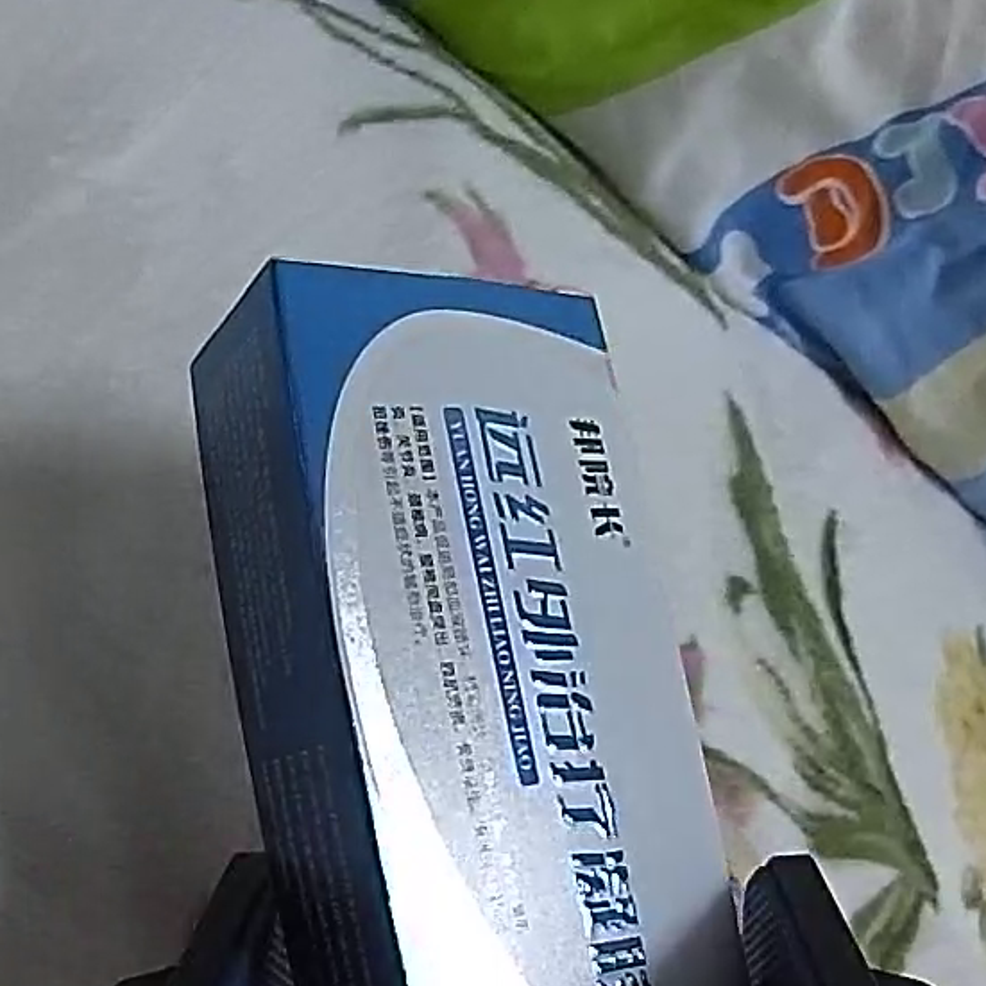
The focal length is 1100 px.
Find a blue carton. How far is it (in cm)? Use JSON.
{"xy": [451, 637], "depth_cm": 10.2}
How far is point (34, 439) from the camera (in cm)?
14.8
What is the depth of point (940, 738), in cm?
32.6
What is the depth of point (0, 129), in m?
0.160
